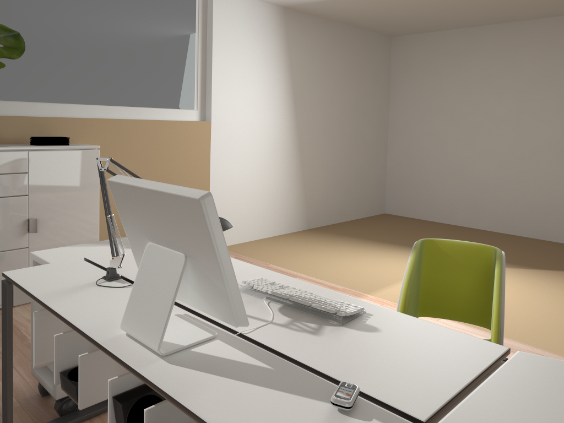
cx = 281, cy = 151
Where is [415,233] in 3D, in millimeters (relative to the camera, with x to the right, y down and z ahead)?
(1639, 1010, 5950)

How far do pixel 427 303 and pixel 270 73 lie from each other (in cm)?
377

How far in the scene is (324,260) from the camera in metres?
4.66

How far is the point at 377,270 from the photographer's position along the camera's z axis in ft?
14.4

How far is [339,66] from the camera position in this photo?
249 inches

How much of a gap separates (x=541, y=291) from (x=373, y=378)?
3.39 meters

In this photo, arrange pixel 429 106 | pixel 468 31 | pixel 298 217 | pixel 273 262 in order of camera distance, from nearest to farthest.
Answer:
1. pixel 273 262
2. pixel 298 217
3. pixel 468 31
4. pixel 429 106

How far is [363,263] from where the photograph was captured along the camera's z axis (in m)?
4.59

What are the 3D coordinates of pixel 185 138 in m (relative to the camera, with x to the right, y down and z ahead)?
(-0.93, -0.13, 4.67)

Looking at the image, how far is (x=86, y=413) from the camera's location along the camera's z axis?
2.09 metres

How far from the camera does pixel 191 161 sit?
475 cm

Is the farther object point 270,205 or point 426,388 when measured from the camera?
point 270,205

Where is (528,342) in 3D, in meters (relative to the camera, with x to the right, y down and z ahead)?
(1.51, 1.17, 2.96)

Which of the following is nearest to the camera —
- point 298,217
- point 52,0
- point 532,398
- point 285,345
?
point 532,398

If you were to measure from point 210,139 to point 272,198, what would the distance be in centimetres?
113

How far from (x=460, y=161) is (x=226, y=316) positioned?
5.82m

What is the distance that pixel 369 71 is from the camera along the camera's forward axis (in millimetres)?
6815

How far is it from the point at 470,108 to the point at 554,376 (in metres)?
5.61

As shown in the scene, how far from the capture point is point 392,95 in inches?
282

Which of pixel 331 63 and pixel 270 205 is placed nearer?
pixel 270 205

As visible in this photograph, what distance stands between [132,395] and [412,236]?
4.98 m

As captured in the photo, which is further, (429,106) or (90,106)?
(429,106)

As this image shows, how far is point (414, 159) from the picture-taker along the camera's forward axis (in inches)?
274
